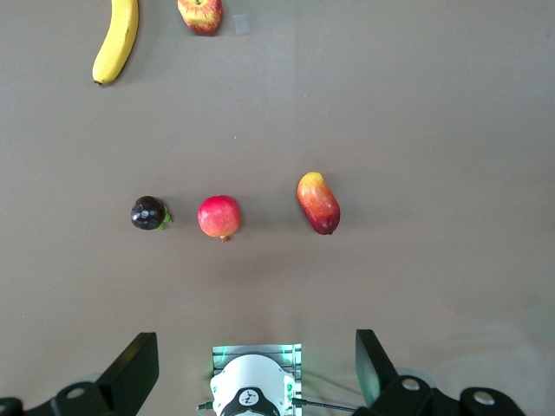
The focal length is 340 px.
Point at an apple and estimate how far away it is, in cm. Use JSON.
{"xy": [200, 13], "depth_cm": 50.9}
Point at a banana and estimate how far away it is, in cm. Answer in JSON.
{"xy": [117, 39], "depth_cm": 54.2}
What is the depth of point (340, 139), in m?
0.626
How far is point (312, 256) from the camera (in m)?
0.686
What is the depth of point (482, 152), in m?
0.641
